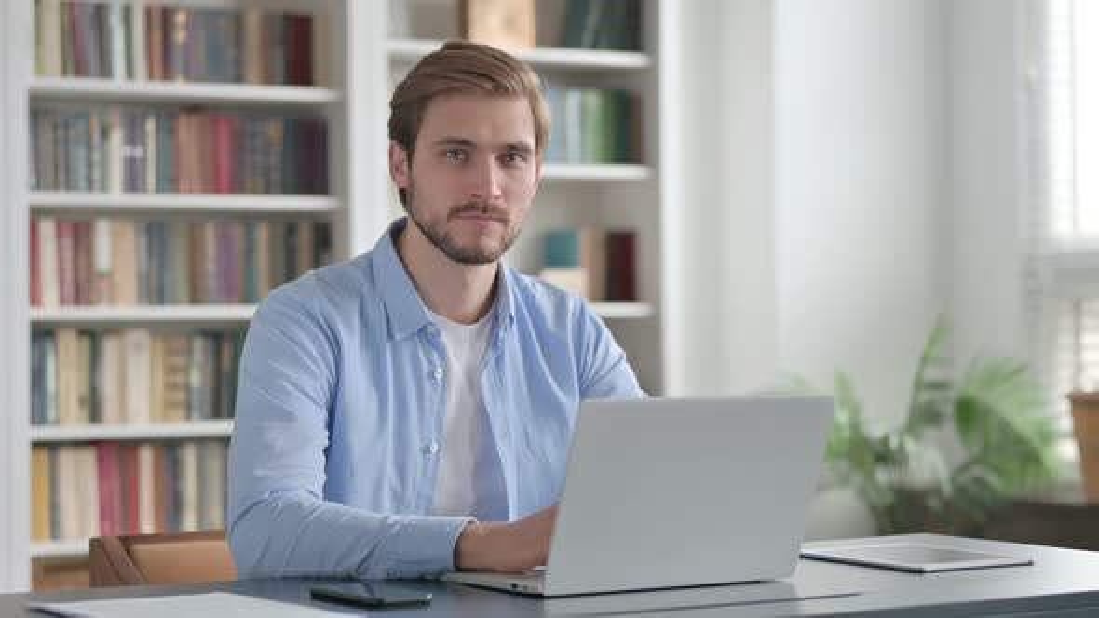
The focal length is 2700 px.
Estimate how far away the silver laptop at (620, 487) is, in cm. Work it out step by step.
Edge pixels: (445, 575), (797, 565)
Actual span across the view ≈ 35.6 cm
Span in pixels = √((797 − 445)² + (575 − 565)²) = 352 px
Distance = focal length × actual span ÷ span in pixels = 2700 × 35.6 ÷ 352 = 273.1 cm
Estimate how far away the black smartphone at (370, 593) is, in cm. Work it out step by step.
Edge pixels: (310, 588), (431, 602)
Actual span across the view ≈ 11.9 cm
Span in pixels = √((431 − 310)² + (602 − 588)²) = 122 px
Distance = focal length × actual span ÷ span in pixels = 2700 × 11.9 ÷ 122 = 263.4 cm
